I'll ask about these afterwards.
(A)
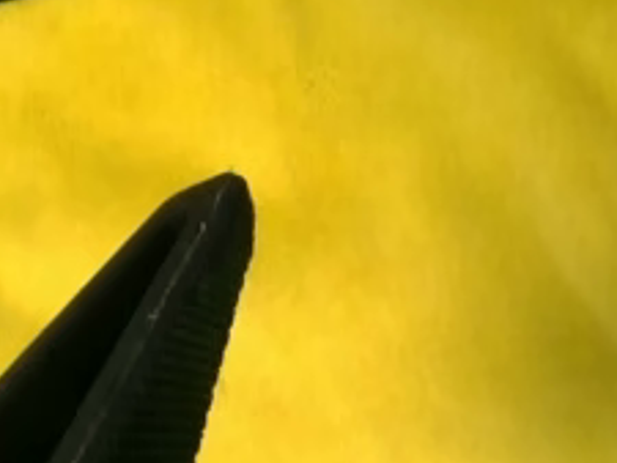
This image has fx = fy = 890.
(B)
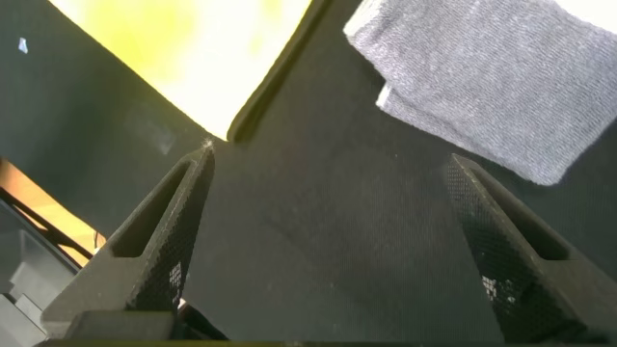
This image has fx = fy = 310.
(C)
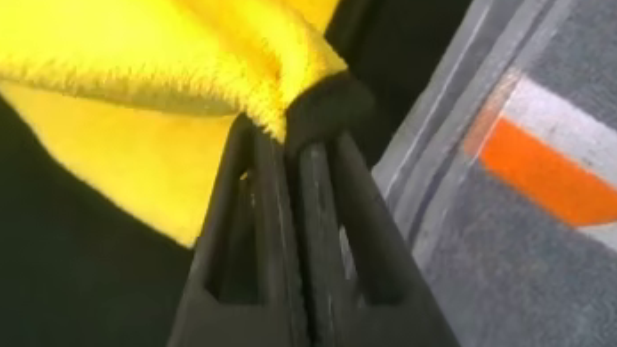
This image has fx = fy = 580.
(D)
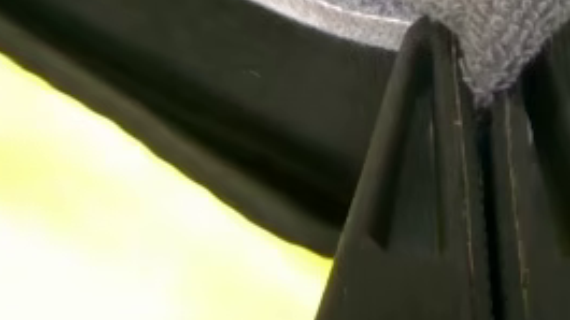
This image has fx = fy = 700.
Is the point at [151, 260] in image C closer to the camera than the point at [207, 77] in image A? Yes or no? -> Yes
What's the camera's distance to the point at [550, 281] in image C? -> 17.0 cm
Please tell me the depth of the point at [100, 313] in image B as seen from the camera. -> 6.4 cm
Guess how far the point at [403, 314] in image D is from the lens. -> 8.1 cm
